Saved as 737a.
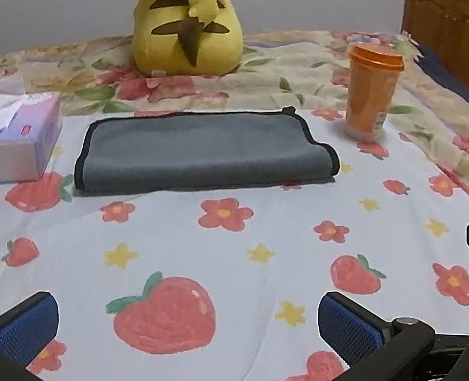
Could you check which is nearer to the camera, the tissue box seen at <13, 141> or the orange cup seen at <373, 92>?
tissue box

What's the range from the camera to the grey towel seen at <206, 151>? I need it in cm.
48.3

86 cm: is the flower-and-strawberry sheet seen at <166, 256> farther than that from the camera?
No

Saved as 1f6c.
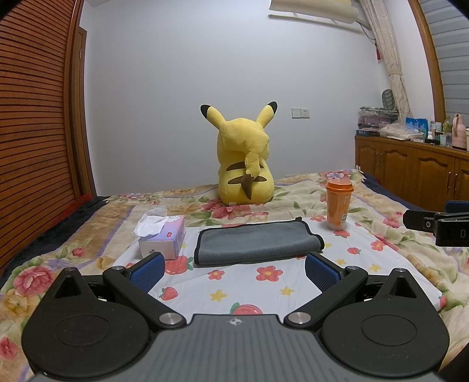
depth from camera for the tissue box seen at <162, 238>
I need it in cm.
47.8

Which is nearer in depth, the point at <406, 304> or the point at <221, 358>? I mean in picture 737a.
point at <221, 358>

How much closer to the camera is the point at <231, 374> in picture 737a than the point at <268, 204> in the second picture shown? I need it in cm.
60.0

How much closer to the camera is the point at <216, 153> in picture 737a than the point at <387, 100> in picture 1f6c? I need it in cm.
118.7

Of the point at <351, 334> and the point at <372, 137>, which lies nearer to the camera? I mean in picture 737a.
point at <351, 334>

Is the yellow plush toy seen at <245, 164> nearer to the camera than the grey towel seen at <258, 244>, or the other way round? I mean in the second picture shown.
grey towel

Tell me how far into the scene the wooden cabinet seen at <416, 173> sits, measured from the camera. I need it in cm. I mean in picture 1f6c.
113.2

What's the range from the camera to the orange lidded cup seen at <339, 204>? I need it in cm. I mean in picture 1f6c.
55.6

